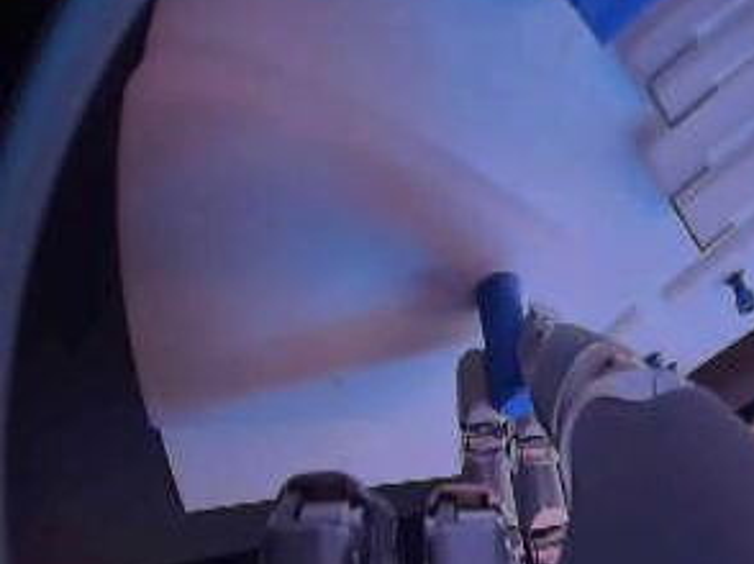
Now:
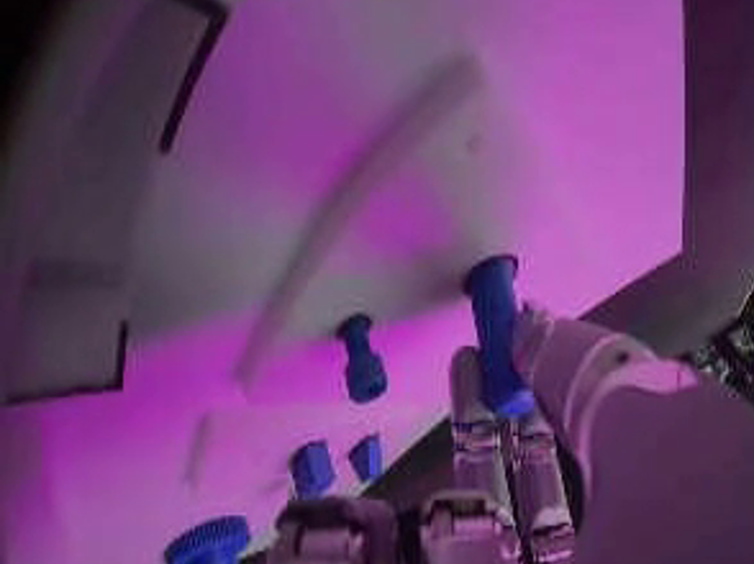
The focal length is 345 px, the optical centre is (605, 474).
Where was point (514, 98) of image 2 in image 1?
out of view
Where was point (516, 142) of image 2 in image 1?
out of view
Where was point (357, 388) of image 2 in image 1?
[746, 305]
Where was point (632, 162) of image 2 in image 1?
out of view
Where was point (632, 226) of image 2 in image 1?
out of view
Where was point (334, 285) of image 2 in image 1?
[749, 250]
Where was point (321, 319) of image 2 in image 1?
[732, 265]
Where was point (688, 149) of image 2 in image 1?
out of view
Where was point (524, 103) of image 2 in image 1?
out of view
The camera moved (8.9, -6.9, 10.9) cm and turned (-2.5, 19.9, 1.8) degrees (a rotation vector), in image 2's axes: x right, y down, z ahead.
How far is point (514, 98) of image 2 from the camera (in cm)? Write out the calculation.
Match in image 1: out of view, so can't triangulate
Depth by eye ≈ 6.2 cm
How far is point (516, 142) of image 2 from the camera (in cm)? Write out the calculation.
Match in image 1: out of view, so can't triangulate
Depth by eye ≈ 7.4 cm
